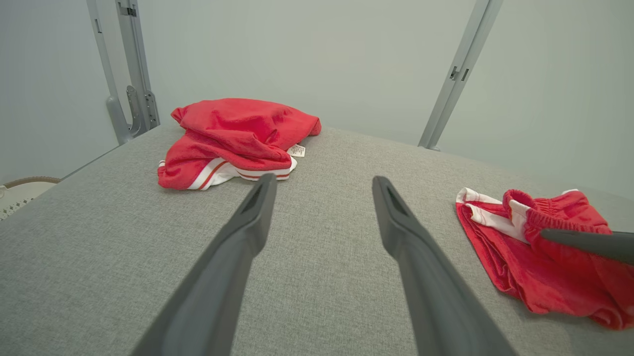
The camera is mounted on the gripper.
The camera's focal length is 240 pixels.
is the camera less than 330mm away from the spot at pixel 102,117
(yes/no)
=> No.
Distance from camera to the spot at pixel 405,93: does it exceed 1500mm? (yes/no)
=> No.
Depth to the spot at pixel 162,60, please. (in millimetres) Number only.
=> 757
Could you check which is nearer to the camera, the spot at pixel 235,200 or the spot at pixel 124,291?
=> spot at pixel 124,291
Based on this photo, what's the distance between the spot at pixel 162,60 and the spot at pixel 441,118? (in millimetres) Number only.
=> 901
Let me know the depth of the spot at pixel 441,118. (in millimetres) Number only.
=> 748
